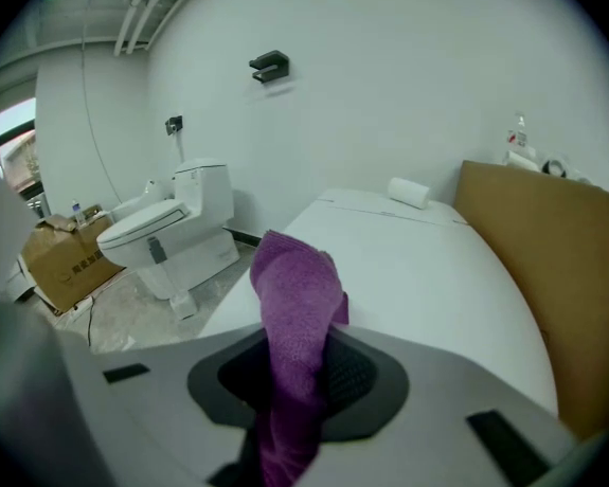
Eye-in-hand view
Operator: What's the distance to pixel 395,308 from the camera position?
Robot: 13.8 cm
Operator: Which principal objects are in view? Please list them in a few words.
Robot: Toilet, cloth, white surface, white roll, cardboard, bottles
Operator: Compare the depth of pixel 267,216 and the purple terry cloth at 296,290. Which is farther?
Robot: Pixel 267,216
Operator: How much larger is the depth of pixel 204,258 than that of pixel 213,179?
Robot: 11.3 cm
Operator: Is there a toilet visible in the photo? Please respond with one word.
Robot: Yes
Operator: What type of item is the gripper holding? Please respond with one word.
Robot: Cloth
